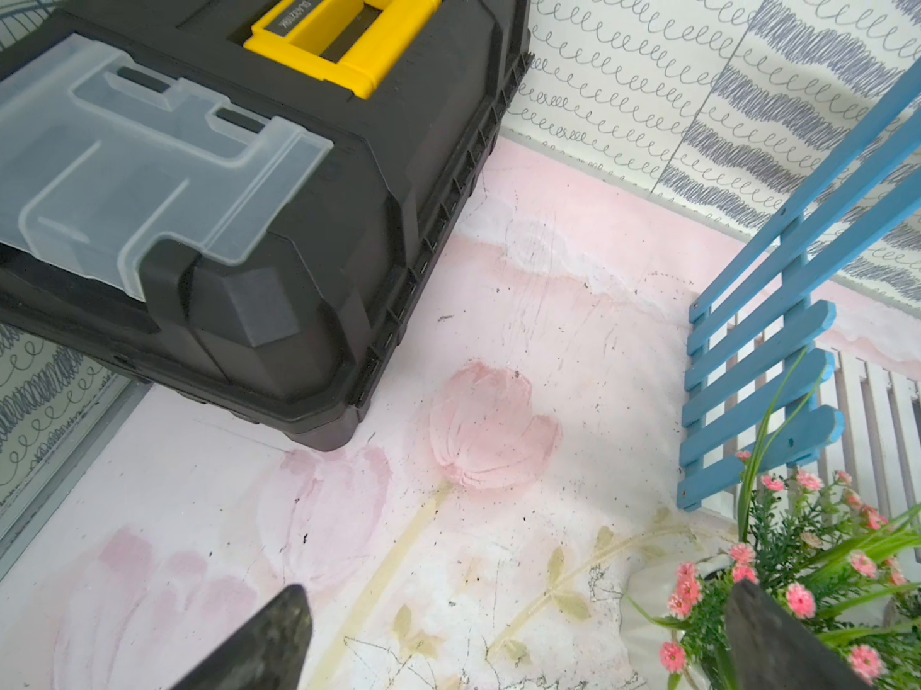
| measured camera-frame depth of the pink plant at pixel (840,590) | 8.0 inches |
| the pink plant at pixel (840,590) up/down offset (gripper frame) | down: 3.7 inches |
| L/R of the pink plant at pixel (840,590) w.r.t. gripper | right |
